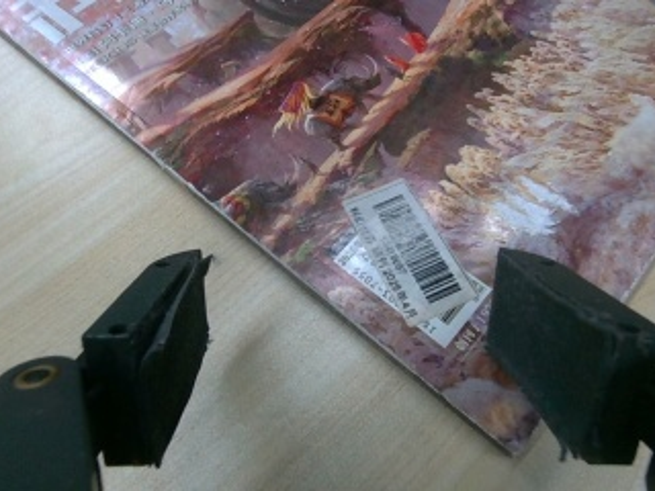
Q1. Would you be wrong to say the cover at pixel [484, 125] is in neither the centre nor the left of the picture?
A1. no

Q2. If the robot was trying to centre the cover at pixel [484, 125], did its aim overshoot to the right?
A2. no

